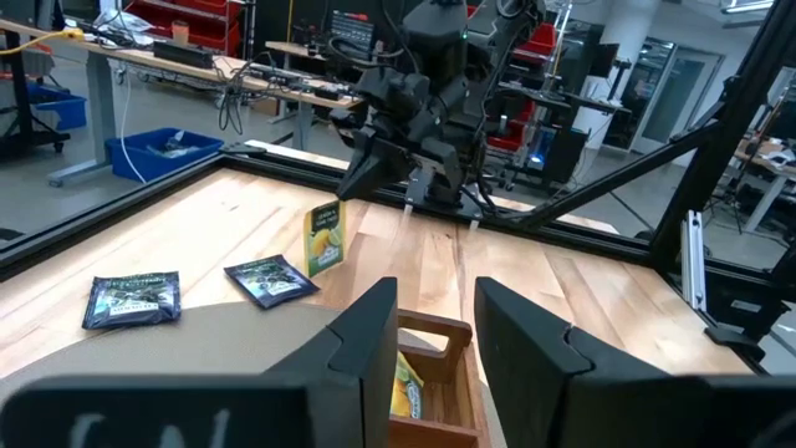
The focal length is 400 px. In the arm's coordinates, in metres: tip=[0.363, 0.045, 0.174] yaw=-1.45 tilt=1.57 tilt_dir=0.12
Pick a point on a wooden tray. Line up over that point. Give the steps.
Wooden tray: pixel (449, 366)
Where the gripper would land: below the image
Gap right in the image ≈ 0.056 m
Gap up in the image ≈ 0.152 m
Image right, in the arm's axes = (cos(yaw), sin(yaw)) = (cos(-1.45), sin(-1.45)) = (0.121, -0.993)
Image up, in the arm's axes = (-sin(yaw), cos(yaw)) = (0.993, 0.121)
Move = gap right × image right + gap up × image up = 0.056 × (0.121, -0.993) + 0.152 × (0.993, 0.121) = (0.158, -0.037) m
Goal = tip + move = (0.363, 0.045) + (0.158, -0.037) = (0.521, 0.008) m
Distance to move = √(0.158² + (-0.037)²) = 0.162 m
Lined up before moving (within 0.02 m)? 0.162 ≥ 0.02, so no
